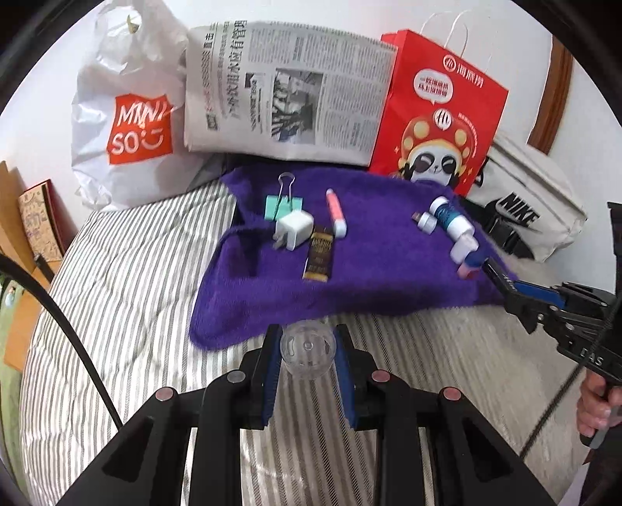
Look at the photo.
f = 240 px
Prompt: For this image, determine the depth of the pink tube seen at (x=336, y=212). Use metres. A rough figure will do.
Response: 0.27

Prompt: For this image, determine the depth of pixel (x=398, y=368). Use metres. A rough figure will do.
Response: 0.17

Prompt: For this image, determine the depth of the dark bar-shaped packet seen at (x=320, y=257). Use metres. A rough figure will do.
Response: 0.22

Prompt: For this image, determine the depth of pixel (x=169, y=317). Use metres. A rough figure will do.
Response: 0.18

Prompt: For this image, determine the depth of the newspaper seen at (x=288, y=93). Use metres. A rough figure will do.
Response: 0.24

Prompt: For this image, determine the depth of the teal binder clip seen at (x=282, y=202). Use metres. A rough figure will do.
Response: 0.26

